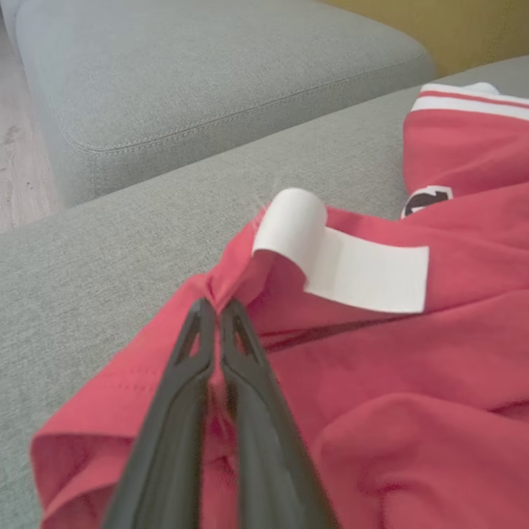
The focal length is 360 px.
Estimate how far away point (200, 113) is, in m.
0.413
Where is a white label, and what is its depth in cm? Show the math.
Location: (348, 265)
Edge pixels: (262, 220), (425, 296)
Apparent size = √((425 − 262)² + (296 − 220)²) = 180 px
Real size ≈ 5.5 cm
Depth = focal length × real size / apparent size = 360 × 5.5 / 180 = 11.0 cm
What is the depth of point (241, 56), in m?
0.462
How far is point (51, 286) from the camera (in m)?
0.198
